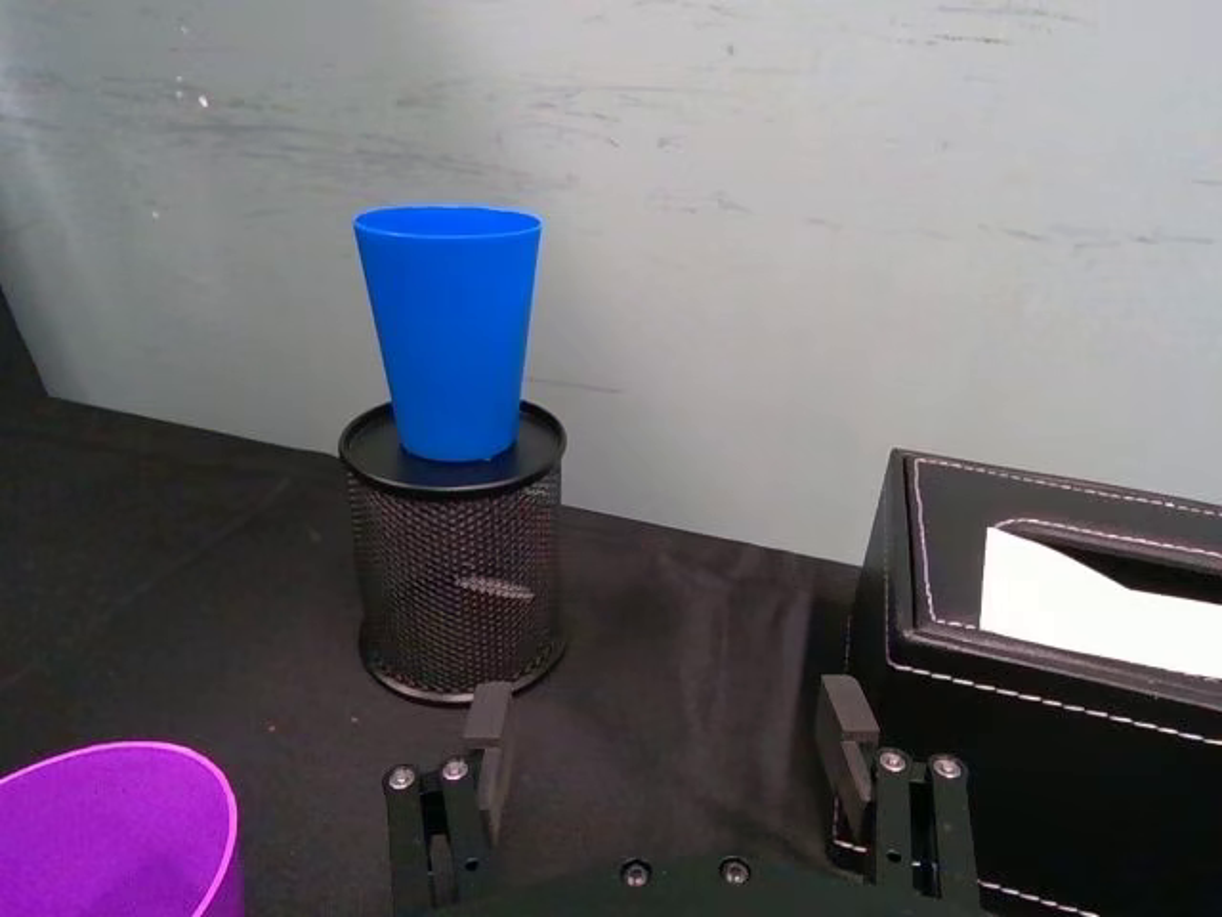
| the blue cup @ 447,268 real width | 5.0 cm |
